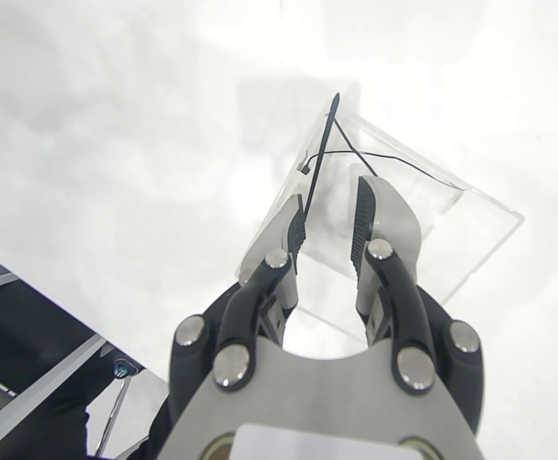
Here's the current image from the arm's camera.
the surface at (467, 285) depth beyond the surface at (374, 105) (cm)	3
the surface at (217, 52) to the surface at (153, 203) dist (cm)	10
closer to camera (the surface at (217, 52) vs the surface at (493, 445))	surface at (217, 52)
the surface at (503, 375) to the surface at (365, 141) depth separation (cm)	4
the surface at (153, 203) depth (cm)	17
3D dist the surface at (503, 375) to the surface at (365, 141) (cm)	20
